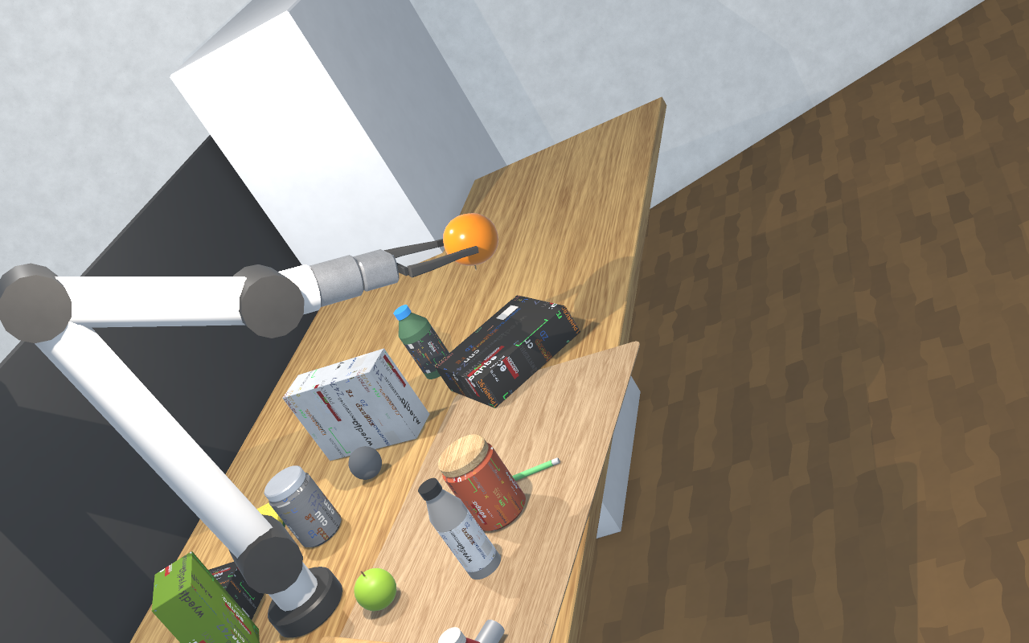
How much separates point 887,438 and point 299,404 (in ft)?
4.97

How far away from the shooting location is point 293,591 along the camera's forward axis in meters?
1.75

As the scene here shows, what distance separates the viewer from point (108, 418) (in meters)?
1.60

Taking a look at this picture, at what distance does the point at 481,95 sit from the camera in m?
4.41

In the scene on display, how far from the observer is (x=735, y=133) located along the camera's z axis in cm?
468.0

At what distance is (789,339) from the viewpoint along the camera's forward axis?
11.373ft

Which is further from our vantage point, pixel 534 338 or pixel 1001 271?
pixel 1001 271

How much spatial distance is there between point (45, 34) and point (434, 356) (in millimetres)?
2529

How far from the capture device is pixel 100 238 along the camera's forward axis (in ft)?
14.11

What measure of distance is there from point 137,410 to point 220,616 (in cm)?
33.6

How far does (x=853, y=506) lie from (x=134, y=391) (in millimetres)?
1777

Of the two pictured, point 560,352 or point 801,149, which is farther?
point 801,149

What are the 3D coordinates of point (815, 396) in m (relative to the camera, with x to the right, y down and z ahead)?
(0.803, 0.200, 3.181)

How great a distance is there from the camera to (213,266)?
256.0cm

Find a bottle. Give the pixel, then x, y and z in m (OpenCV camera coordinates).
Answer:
(460, 530), at (-0.073, 0.281, 1.604)

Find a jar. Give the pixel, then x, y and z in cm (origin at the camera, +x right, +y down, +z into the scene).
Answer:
(302, 506), at (-33.9, 29.6, 190.9)

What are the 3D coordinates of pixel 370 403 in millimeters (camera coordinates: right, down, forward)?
(-249, 142, 2058)

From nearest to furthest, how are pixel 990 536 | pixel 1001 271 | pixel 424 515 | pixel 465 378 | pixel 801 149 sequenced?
1. pixel 424 515
2. pixel 465 378
3. pixel 990 536
4. pixel 1001 271
5. pixel 801 149

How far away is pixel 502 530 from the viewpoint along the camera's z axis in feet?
5.61
